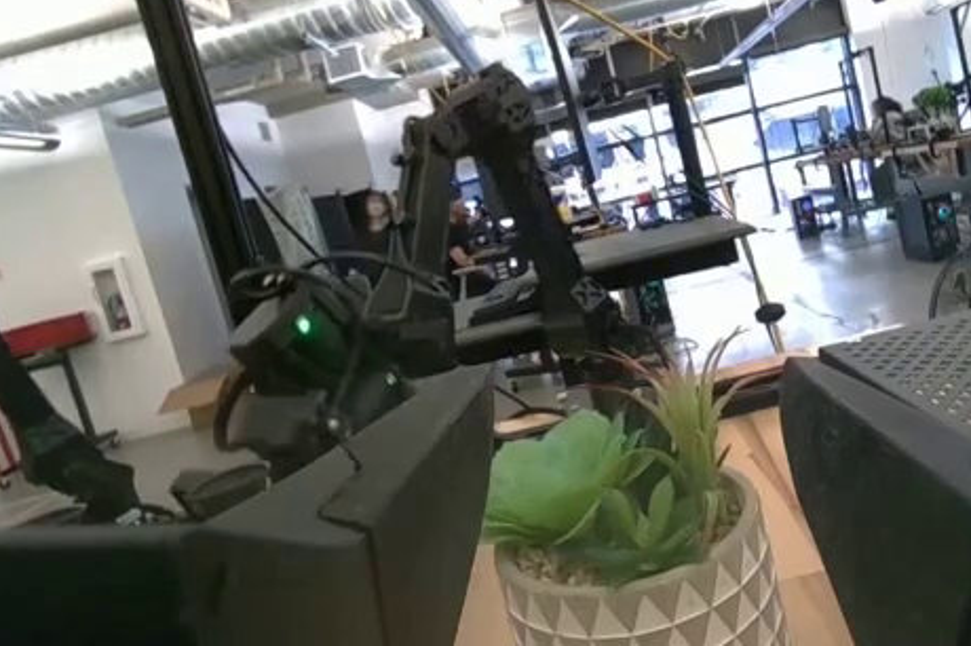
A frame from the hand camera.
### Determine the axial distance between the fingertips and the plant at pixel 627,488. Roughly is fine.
Around 16 centimeters to go.

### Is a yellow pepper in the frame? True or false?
False.

